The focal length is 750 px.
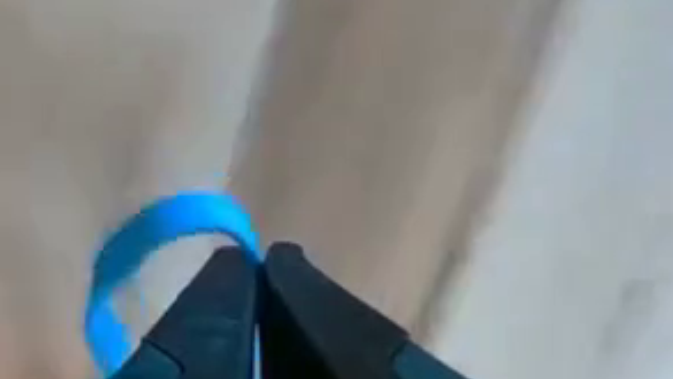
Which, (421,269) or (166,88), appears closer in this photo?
(166,88)

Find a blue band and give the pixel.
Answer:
(152,240)

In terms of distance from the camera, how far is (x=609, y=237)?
13.4cm

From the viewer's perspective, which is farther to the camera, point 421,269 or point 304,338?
point 421,269

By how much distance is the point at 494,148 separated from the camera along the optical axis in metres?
0.123

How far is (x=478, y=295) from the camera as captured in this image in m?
0.135

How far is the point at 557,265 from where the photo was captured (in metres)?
0.135

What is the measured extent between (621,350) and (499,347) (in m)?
0.022

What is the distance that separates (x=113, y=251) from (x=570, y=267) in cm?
7.7

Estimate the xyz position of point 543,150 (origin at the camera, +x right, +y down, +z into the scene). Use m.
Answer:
(0.031, -0.006, 0.124)

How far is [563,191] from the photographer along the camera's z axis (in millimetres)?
128

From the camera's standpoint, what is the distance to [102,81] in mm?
108

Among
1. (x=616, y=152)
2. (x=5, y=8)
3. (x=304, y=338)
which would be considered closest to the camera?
(x=304, y=338)

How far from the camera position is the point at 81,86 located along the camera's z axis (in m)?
0.108

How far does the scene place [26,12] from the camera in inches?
3.99

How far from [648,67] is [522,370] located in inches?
2.27

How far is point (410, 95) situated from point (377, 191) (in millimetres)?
17

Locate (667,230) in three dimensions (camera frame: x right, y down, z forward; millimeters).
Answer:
(53, 6, 135)
